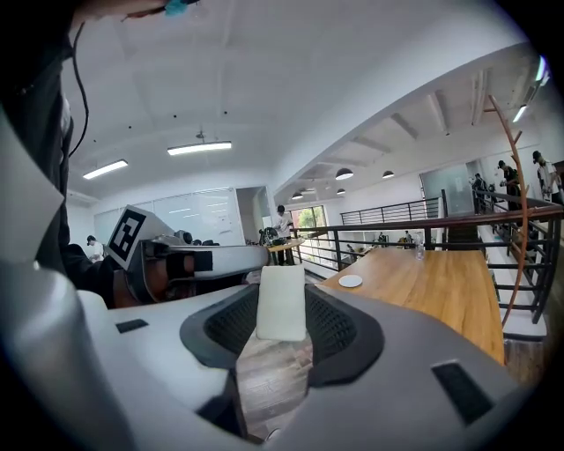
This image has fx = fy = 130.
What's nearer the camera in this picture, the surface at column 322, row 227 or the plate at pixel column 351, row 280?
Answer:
plate at pixel column 351, row 280
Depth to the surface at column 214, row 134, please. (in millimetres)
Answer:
2697
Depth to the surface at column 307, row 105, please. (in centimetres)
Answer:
193.7
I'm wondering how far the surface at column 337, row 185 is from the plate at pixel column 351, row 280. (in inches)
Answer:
300.2
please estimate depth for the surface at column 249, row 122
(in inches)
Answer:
106.7
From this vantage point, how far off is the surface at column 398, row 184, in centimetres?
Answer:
525.9
